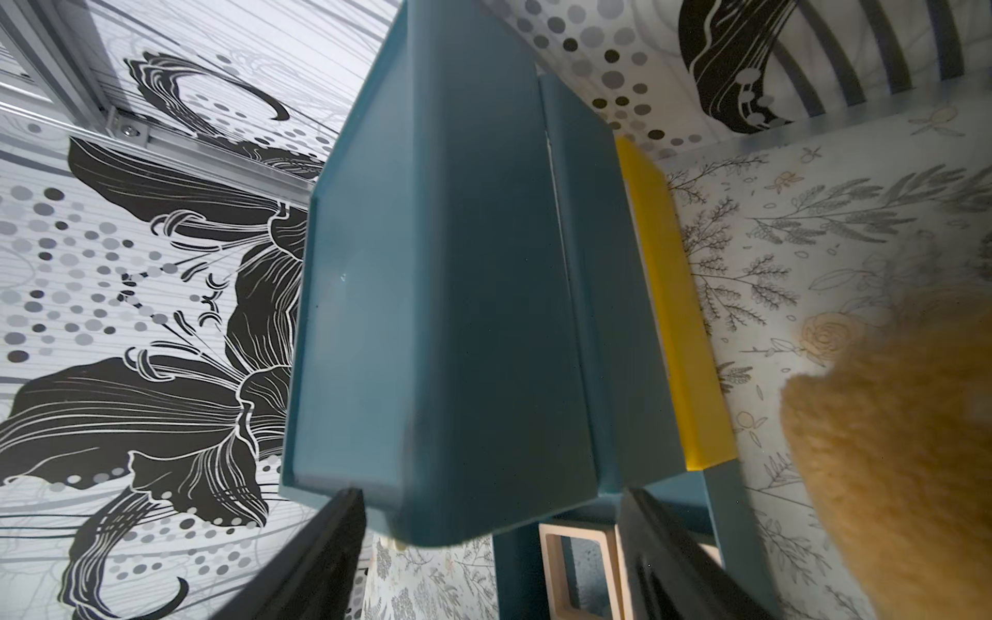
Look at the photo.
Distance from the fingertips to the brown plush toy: 112 millimetres.
